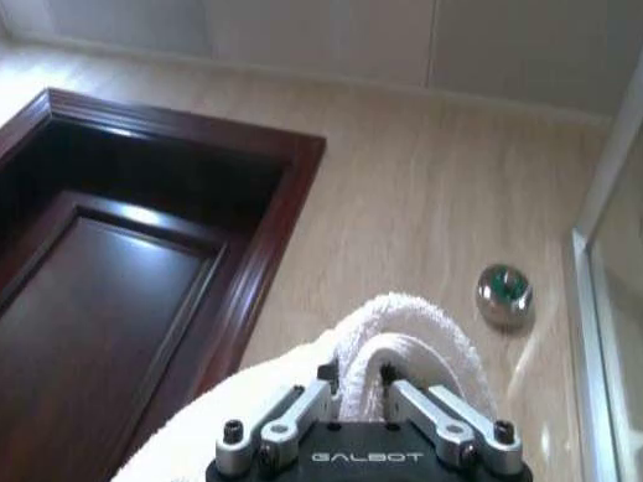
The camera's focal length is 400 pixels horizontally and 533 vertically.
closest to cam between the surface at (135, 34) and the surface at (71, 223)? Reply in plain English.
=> The surface at (71, 223) is in front.
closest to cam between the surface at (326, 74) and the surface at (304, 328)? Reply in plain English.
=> The surface at (304, 328) is in front.
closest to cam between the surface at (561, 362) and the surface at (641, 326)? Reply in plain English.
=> The surface at (641, 326) is in front.
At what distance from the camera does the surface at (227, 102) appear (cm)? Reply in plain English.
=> Maybe 109.4 centimeters.
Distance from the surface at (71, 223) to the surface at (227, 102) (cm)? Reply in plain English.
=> That's roughly 45.5 centimeters.
